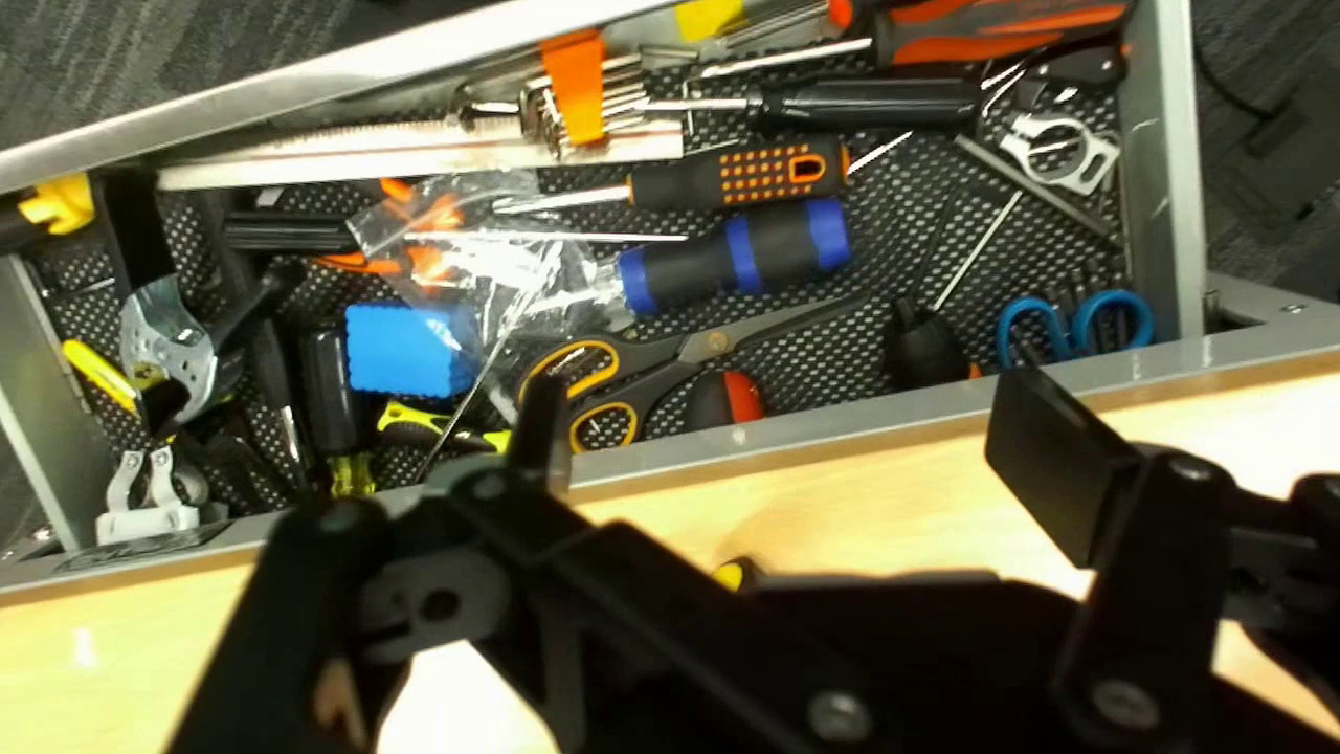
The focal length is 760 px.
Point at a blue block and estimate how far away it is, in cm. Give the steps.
Location: (408, 348)
Edge pixels: (344, 345), (478, 355)
Size in the image = sqrt((478 - 344)^2 + (355 - 345)^2) = 134 px
Physical size ≈ 7.0 cm
Distance from the camera = focal length * physical size / size in the image = 760 * 7.0 / 134 = 39.7 cm
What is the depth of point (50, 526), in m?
0.44
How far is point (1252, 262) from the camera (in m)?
1.07
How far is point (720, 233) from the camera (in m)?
0.37
